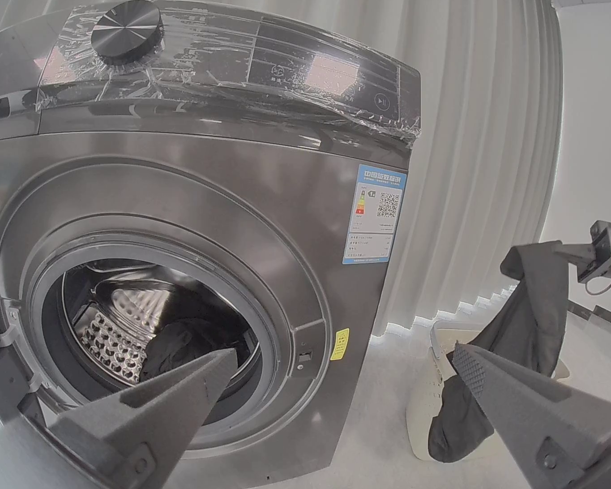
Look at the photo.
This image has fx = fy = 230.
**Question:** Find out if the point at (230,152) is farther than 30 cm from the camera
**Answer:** no

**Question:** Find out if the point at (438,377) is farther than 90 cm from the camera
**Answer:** no

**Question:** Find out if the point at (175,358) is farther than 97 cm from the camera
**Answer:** no

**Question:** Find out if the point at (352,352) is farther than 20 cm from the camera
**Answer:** yes

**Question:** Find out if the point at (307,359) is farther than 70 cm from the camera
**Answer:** no

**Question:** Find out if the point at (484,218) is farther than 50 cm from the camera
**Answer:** yes

